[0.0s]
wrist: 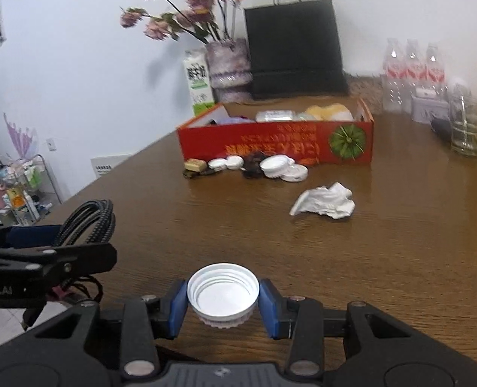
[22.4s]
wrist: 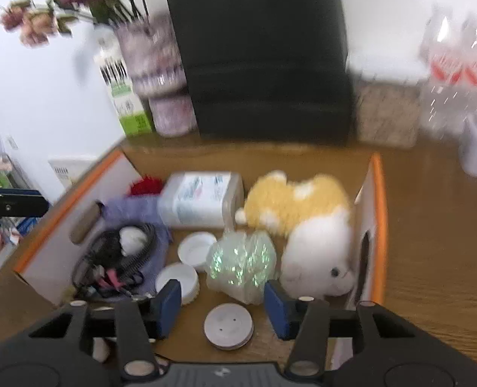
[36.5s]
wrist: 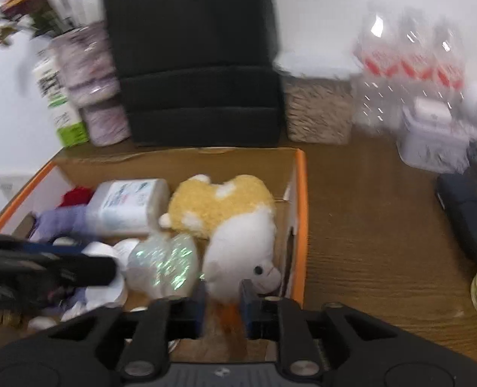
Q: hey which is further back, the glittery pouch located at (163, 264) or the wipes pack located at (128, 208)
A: the wipes pack
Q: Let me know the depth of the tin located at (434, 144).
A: 31.9cm
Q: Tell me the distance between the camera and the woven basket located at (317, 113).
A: 38.0cm
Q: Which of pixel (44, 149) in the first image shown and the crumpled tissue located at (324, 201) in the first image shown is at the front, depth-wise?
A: the crumpled tissue located at (324, 201) in the first image shown
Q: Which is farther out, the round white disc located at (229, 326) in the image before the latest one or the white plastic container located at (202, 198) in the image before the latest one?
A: the white plastic container
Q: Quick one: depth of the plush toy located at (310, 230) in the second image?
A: 22.5cm
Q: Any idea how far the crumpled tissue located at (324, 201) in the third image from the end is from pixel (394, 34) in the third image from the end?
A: 67.8cm
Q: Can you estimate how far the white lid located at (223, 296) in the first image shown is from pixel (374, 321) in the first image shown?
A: 7.8cm
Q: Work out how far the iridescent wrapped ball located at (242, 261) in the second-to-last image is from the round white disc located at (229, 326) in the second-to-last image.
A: 5.6cm
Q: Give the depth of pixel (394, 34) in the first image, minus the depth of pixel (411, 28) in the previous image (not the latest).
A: 30.0cm
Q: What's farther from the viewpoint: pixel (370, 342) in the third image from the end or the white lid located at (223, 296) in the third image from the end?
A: the white lid located at (223, 296) in the third image from the end
